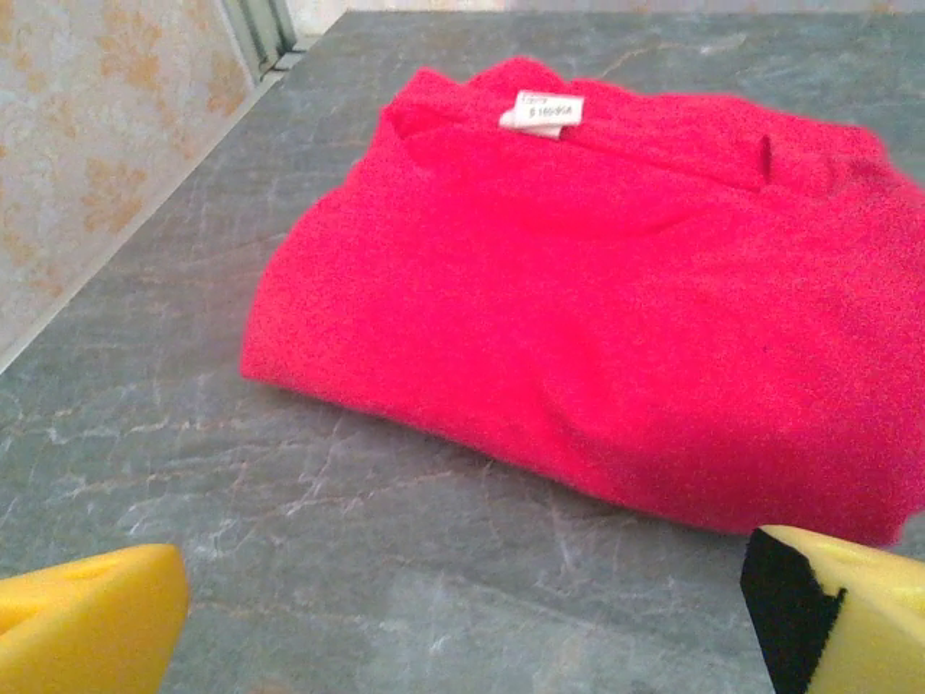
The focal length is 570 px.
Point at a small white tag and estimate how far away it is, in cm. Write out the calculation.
Position in the image: (542, 110)
Opposite edges: (504, 111), (582, 118)
Size in the image = √((582 − 504)² + (118 − 111)²) = 78 px
True size ≈ 3.0 cm
Distance = focal length × true size ÷ size in the image = 570 × 3.0 ÷ 78 = 21.9 cm
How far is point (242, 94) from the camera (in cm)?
45.3
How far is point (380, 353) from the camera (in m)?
0.178
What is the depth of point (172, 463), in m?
0.197
